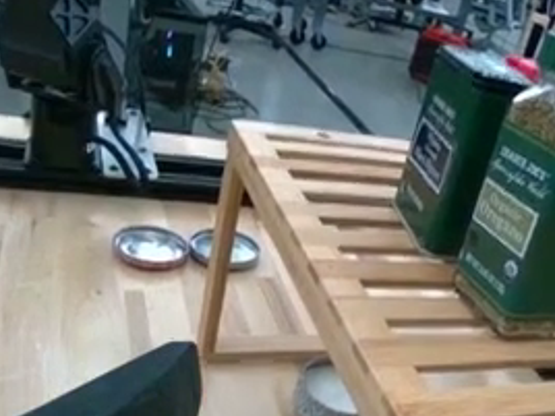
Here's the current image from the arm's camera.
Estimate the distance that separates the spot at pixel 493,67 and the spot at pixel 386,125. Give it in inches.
Somewhere around 131.4 inches.
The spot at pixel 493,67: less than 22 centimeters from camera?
No
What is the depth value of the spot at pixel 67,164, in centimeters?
The spot at pixel 67,164 sits about 67.0 centimeters away.
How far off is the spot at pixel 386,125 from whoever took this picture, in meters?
It's about 3.562 meters away.
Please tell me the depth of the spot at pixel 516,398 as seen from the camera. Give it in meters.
Estimated at 0.209 meters.
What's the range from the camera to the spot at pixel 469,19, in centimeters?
That's 477.0 centimeters.
